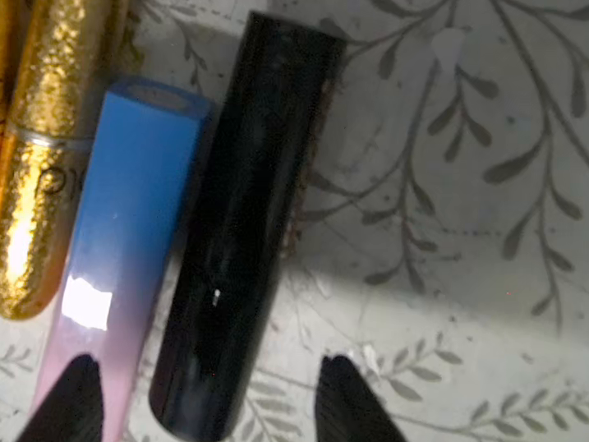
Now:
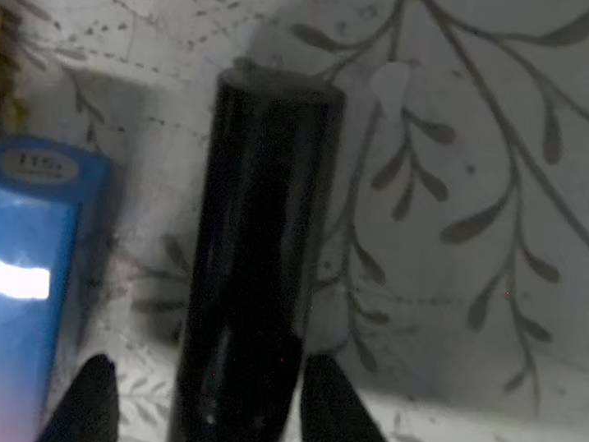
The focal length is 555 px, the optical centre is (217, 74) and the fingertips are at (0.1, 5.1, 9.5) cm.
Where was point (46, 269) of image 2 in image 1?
[171, 175]
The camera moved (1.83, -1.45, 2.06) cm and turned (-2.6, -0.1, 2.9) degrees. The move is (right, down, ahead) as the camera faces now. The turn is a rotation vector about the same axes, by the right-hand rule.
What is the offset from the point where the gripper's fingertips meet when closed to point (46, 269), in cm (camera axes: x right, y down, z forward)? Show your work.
In image 1: (171, 175)
Lens distortion: small
Corrected for the turn = (171, 175) rotated by (2.6, 0.1, -2.9) degrees = (177, 151)
Parallax in x = 177 - 46 = 131 px
Pixels from centre = 177 - 217 = -40 px
Depth = (focal length · move right - pixels from centre · move ahead) / parallax = (555 · 1.83 - (-40) · 2.06) / 131 = (1015.65 - (-82.4)) / 131 = 1098.05 / 131 = 8.4 cm
Right of the camera ≈ -2.6 cm
Down from the camera ≈ 2.8 cm
From the fingertips = (right, down, depth) - fingertips = (-2.6, 2.8, 8.4) - (0.1, 5.1, 9.5) = (-2.7, -2.3, -1.1) cm
Between the fingers? no
